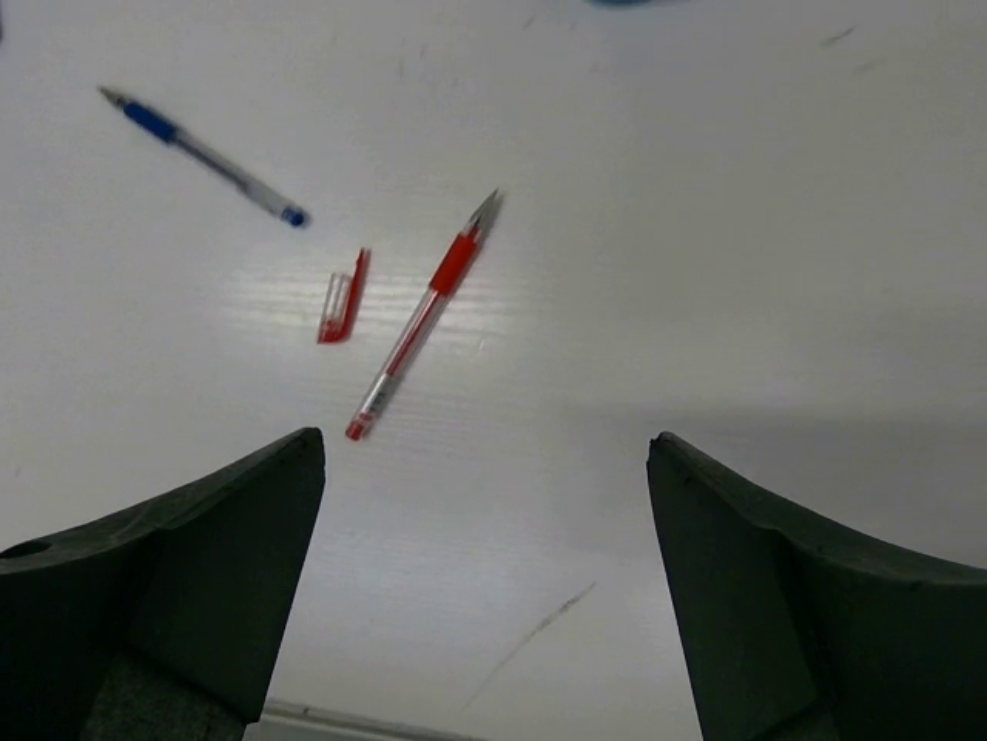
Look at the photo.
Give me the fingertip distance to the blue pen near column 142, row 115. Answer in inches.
About 11 inches
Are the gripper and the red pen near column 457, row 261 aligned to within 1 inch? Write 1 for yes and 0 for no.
0
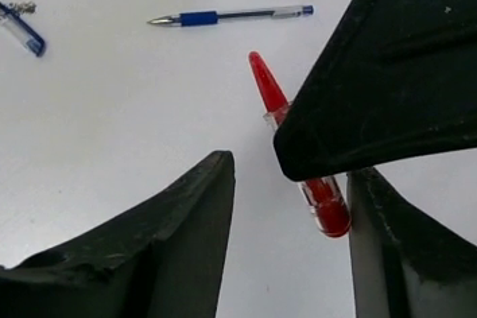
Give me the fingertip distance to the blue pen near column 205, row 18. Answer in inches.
About 12 inches
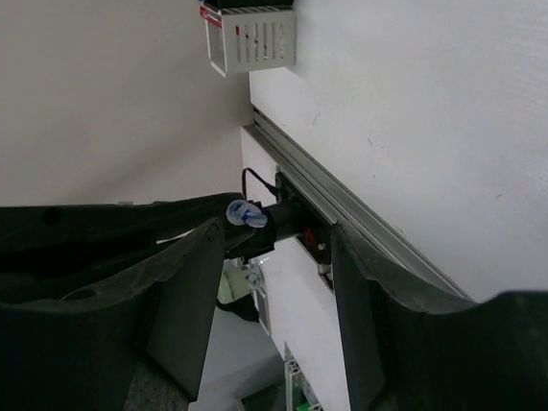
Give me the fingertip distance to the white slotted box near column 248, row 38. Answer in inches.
About 16 inches
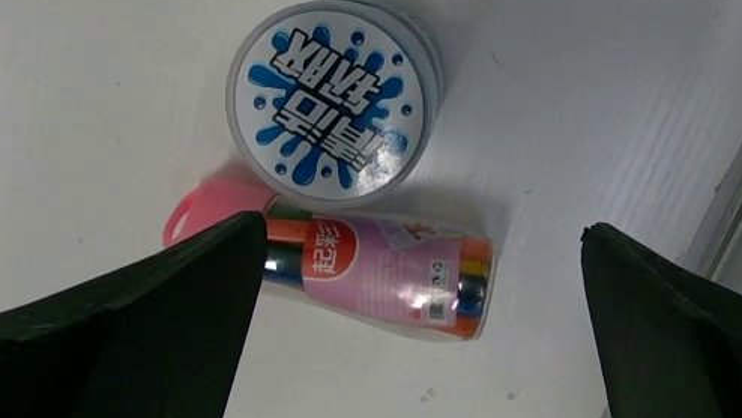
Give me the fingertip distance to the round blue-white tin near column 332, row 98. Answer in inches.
About 2 inches
